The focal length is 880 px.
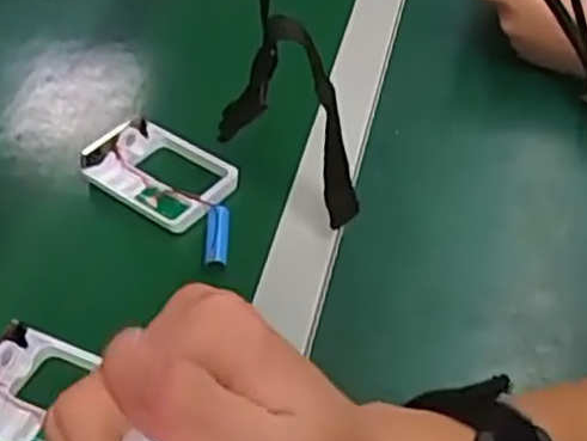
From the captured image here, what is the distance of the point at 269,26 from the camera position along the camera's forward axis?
1.562ft

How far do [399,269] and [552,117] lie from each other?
200 mm

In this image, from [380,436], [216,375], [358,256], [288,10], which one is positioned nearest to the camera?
[216,375]

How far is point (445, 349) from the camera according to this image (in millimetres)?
512

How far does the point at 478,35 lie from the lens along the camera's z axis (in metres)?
0.689

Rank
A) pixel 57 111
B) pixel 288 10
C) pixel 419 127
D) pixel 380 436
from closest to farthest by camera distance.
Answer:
pixel 380 436 → pixel 419 127 → pixel 57 111 → pixel 288 10

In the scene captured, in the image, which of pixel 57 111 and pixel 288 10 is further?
pixel 288 10

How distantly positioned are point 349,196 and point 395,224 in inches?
1.91

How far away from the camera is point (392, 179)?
1.995ft

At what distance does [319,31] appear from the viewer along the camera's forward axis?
2.877 ft

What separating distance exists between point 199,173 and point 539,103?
265mm

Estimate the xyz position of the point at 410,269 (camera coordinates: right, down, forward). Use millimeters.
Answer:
(73, 30, 550)

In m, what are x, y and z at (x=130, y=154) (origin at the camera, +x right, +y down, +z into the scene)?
(-0.120, -0.049, 0.643)

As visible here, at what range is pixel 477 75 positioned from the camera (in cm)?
67.9

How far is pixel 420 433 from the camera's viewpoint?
273 mm

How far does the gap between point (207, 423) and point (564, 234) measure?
1.358ft

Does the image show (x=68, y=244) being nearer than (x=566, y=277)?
No

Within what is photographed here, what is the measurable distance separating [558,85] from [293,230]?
253 mm

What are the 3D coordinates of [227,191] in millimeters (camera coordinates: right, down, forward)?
(-46, -20, 617)

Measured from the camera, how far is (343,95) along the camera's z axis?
888 mm

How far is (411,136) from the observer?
2.103 ft

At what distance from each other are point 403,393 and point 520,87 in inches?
11.29
